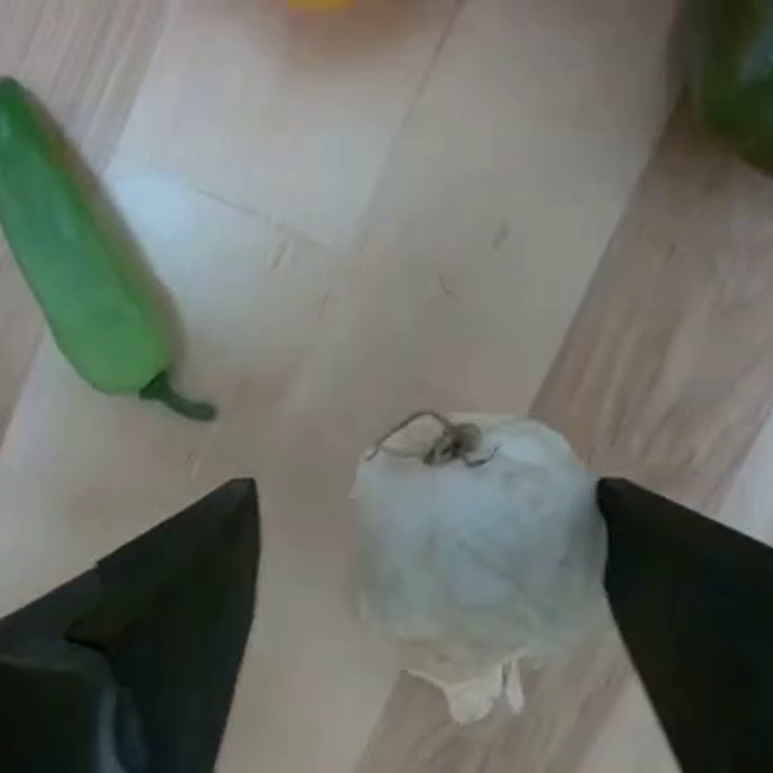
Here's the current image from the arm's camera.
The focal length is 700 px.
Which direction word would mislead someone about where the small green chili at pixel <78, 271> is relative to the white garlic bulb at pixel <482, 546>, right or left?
right
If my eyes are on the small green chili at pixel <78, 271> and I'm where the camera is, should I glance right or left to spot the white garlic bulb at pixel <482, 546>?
right
